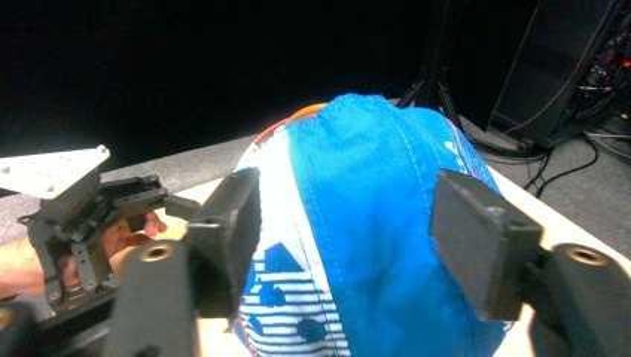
Is the spot at (57, 104) more distant from the camera than 58 centimeters? Write 1 for yes and 0 for no.
Answer: 1
How do the spot at (488, 55) and the spot at (454, 322) compare, which is closer to the camera?
Answer: the spot at (454, 322)
I want to know how far the spot at (566, 49) is from the camera. Report lengths in cm.
Answer: 109.8 centimeters
Which has the lower depth value, the spot at (97, 290) or the spot at (29, 73)?
Answer: the spot at (97, 290)
At what distance from the camera does the spot at (404, 66) appear (cm)?
Answer: 147.4 centimeters
Please compute the straight-line distance between the spot at (97, 290) and the spot at (566, 49). Report lengths in cm.
Answer: 143.9 centimeters
